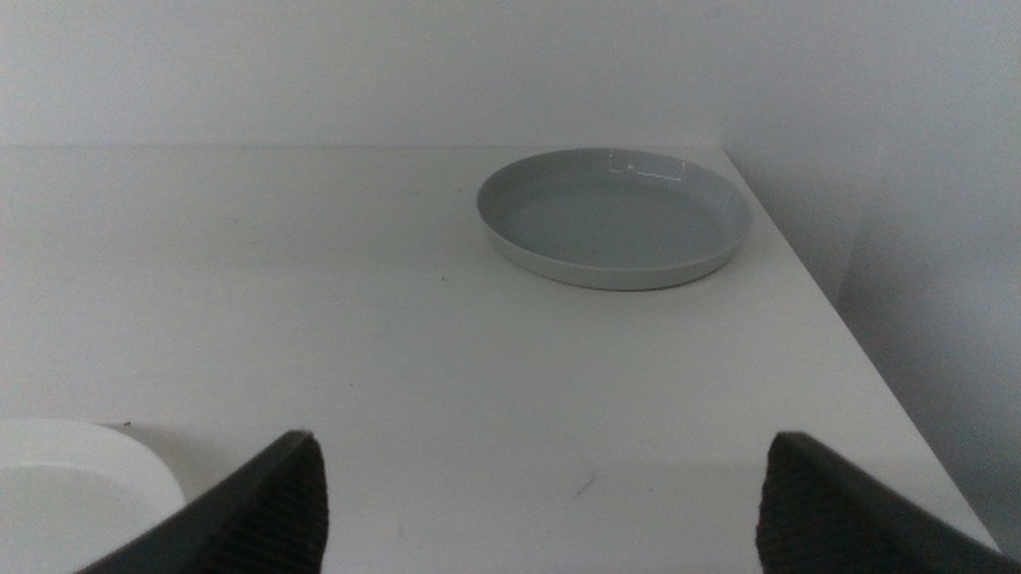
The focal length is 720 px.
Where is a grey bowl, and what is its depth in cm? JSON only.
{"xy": [618, 220], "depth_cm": 51.4}
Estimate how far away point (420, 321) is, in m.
0.406
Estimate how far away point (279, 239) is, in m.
0.484
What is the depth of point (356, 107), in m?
0.611
